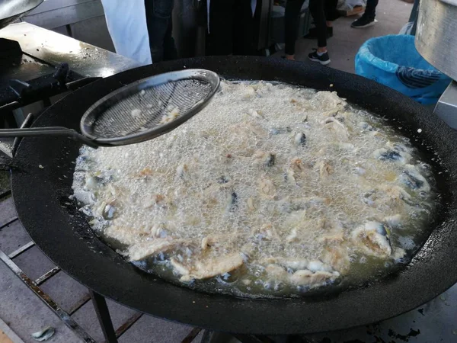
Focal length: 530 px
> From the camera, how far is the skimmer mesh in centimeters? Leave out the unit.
88.1
